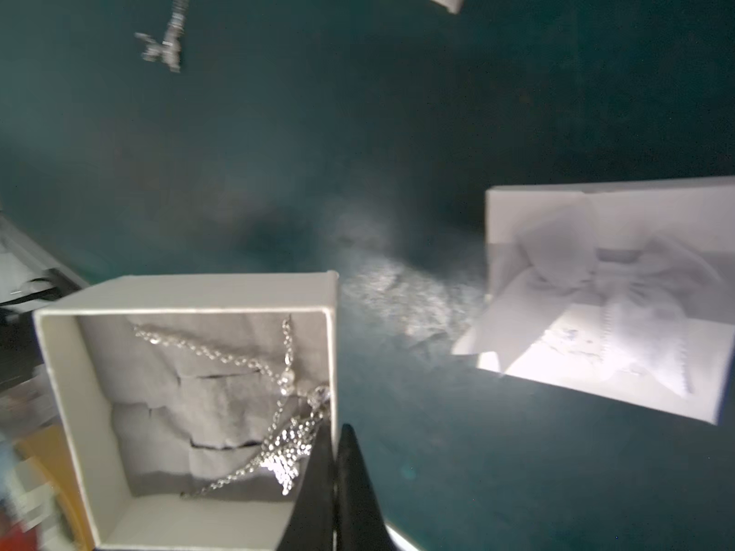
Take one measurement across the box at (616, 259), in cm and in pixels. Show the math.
Actual size ≈ 7.5 cm
Endpoints: (587, 392), (633, 182)
Size in pixels = √((633 - 587)² + (392 - 182)²) = 215 px
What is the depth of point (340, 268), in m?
0.201
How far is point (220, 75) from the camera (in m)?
0.215
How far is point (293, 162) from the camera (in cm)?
20.0
